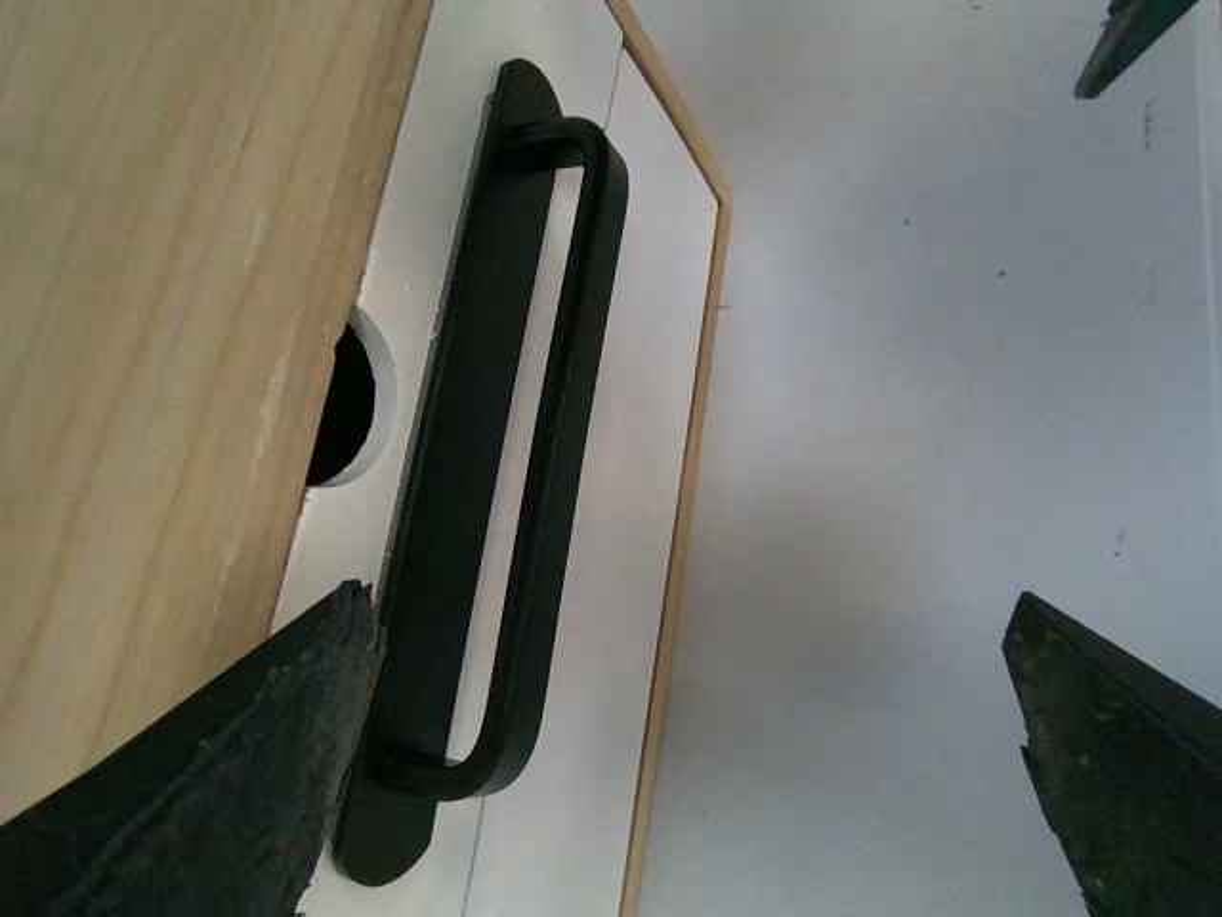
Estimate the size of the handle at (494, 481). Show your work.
True size ≈ 17.9 cm
Edge pixels: (423, 852), (565, 118)
Apparent size = √((565 - 423)² + (852 - 118)²) = 748 px
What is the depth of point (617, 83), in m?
0.253
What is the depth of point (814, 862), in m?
0.267
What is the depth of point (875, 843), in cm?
25.9
